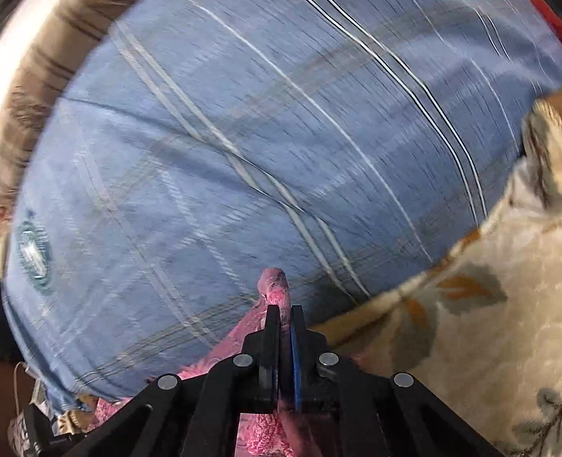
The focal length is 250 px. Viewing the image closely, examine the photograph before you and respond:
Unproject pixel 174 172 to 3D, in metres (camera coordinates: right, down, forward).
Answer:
(-0.089, -0.048, 0.188)

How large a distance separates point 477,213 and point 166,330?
35.4cm

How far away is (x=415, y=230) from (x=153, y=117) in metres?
0.248

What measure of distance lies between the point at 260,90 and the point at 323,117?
5.4cm

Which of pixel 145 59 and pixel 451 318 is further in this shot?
pixel 145 59

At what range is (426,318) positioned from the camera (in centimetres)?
16.5

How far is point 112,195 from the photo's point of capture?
20.3 cm

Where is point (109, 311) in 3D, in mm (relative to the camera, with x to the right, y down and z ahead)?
(-220, 101, 242)

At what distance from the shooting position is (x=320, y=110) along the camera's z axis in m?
0.167

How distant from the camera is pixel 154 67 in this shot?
17.3 cm

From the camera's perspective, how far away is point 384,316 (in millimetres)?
196

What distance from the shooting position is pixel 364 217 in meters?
0.179

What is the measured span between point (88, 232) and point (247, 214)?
0.200m

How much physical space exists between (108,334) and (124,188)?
211 millimetres

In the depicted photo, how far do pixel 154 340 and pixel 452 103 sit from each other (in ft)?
1.288

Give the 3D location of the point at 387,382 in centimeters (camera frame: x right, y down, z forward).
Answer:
(3.6, 5.1, 6.5)

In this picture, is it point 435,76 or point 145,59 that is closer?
point 435,76

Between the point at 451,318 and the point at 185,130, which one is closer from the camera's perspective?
the point at 451,318

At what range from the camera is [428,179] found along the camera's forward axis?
0.171 metres

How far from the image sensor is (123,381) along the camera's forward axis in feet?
0.912

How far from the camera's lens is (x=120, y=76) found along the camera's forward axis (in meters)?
0.177
